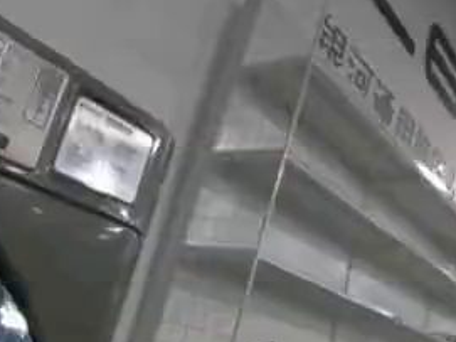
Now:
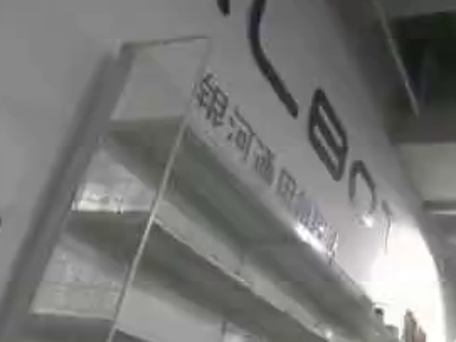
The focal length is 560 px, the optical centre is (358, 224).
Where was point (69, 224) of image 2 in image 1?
[212, 163]
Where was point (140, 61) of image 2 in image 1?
[267, 5]
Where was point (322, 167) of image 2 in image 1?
[439, 104]
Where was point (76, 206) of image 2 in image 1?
[217, 146]
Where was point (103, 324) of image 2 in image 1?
[248, 253]
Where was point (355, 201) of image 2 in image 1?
out of view
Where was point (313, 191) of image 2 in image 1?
[431, 129]
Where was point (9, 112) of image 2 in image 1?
[155, 62]
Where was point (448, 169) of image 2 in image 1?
out of view
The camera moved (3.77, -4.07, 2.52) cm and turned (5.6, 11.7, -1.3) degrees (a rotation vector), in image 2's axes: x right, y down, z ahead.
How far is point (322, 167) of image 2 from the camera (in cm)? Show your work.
Same point in image 1: (439, 104)
Lens distortion: small
With the camera's turn undone = (439, 104) rotated by (-5.6, -11.7, 1.3) degrees = (326, 162)
Disparity in y = 162 - 167 = -5 px, too small to triangulate
Depth ≈ 406.1 cm
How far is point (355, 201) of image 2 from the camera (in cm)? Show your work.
Same point in image 1: out of view, so can't triangulate
Depth ≈ 474.3 cm
